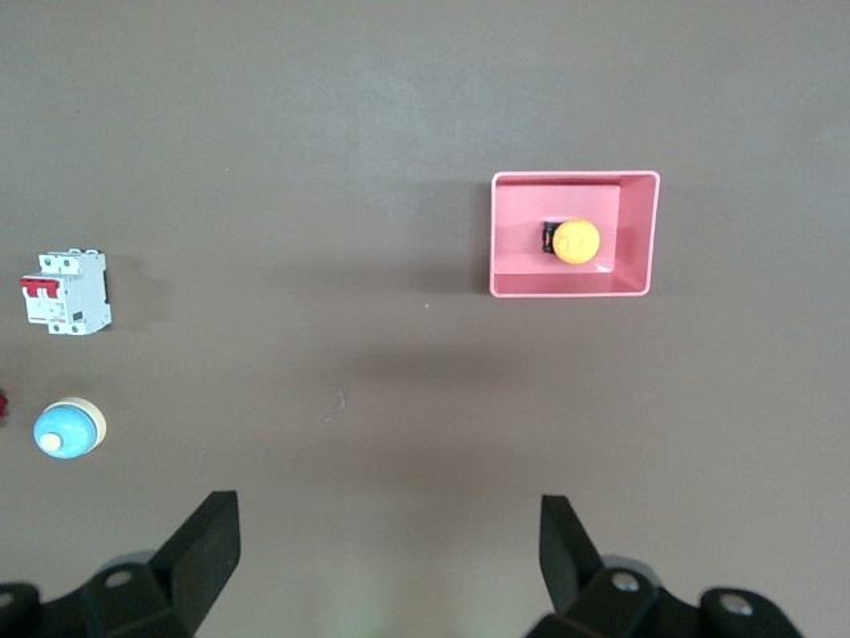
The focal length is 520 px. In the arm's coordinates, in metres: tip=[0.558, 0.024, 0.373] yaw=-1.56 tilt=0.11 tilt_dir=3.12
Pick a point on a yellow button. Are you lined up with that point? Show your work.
Yellow button: at (577, 235)
Where the gripper would land: (415, 297)
Offset right in the picture ~ 0.141 m
Offset up in the picture ~ 0.066 m
Picture right, in the arm's axes = (cos(yaw), sin(yaw)) = (cos(-1.56), sin(-1.56)) = (0.011, -1.000)
Picture up, in the arm's axes = (-sin(yaw), cos(yaw)) = (1.000, 0.011)
Move = offset right * picture right + offset up * picture up = 0.141 * (0.011, -1.000) + 0.066 * (1.000, 0.011) = (0.068, -0.140) m
New position = tip + move = (0.558, 0.024) + (0.068, -0.140) = (0.626, -0.116) m
Distance to move = sqrt(0.068**2 + (-0.140)**2) = 0.156 m
Lined up (within 0.02 m)? 0.156 >= 0.02, so no
